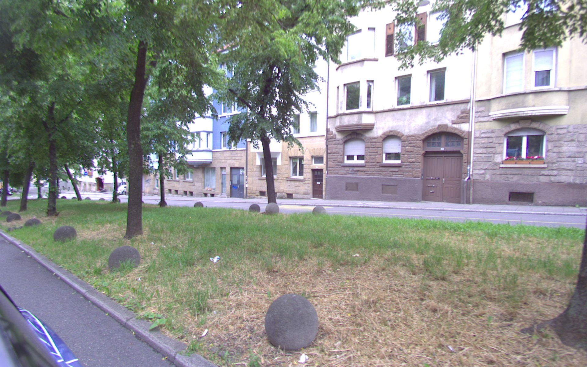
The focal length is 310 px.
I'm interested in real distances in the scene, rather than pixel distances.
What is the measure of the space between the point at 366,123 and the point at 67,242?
16.3 metres

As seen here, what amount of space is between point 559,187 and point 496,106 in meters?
4.37

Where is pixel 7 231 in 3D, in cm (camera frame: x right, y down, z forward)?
(-943, 160, 1022)

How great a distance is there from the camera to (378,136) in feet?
61.9

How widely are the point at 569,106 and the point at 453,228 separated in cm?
1166

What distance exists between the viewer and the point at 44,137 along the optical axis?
12.5 metres

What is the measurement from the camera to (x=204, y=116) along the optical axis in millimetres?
6442

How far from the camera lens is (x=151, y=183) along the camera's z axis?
129 ft

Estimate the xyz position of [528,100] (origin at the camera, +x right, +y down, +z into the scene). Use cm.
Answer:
(1074, -358, 1367)

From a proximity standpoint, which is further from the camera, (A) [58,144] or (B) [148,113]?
(A) [58,144]

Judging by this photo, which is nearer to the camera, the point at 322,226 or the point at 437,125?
the point at 322,226

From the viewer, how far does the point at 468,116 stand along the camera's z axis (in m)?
15.6

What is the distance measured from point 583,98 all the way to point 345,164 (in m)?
11.7

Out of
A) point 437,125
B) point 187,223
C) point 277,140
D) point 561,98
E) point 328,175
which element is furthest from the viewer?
point 328,175

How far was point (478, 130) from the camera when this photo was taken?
15.3 m

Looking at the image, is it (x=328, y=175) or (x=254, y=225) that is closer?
(x=254, y=225)

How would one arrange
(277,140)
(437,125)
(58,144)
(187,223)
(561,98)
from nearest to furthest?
(187,223) < (277,140) < (561,98) < (58,144) < (437,125)

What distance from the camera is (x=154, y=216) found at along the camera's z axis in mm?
10228

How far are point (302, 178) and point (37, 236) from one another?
55.4ft

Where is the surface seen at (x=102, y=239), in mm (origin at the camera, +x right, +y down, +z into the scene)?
(-4464, 1325, 7309)

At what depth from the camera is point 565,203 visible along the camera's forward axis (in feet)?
43.3

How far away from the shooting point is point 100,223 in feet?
32.6

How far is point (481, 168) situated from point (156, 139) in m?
15.8
